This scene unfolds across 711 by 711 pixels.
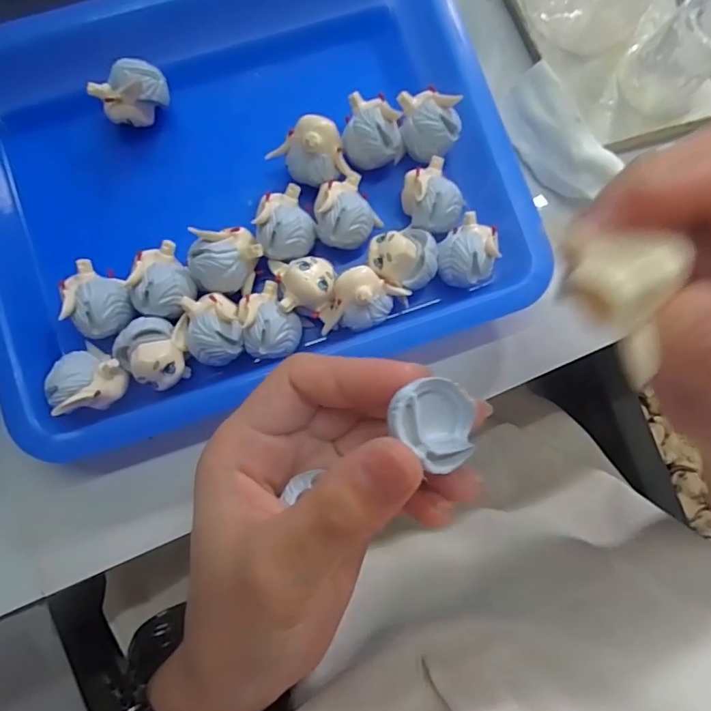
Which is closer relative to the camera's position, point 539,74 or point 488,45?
point 539,74

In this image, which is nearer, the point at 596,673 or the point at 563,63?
the point at 596,673

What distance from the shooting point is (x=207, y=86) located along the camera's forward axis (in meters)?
0.228

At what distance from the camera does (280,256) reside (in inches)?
8.06

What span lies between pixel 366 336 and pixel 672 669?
147mm

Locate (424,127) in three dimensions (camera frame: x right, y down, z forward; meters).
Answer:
(0.029, -0.094, 0.208)

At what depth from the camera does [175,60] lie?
0.714 feet

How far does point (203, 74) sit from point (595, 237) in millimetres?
194

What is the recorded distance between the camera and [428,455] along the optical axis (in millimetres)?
127

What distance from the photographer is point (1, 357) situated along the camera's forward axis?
0.189 meters

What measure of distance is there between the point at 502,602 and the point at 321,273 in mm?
148

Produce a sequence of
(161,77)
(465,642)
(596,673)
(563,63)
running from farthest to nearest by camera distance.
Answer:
1. (563,63)
2. (161,77)
3. (465,642)
4. (596,673)

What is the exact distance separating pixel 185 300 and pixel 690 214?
0.540ft

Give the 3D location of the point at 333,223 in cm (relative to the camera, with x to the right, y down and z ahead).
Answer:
(-0.9, -5.3, 20.1)

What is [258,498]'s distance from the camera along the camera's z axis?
15.0 cm

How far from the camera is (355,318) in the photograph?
7.86 inches

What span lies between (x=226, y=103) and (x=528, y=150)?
140 mm

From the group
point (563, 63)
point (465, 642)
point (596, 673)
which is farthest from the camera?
point (563, 63)

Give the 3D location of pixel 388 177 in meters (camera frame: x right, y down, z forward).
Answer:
(0.015, -0.080, 0.227)

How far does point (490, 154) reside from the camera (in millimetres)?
208

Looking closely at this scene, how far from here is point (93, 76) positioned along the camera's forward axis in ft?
0.701
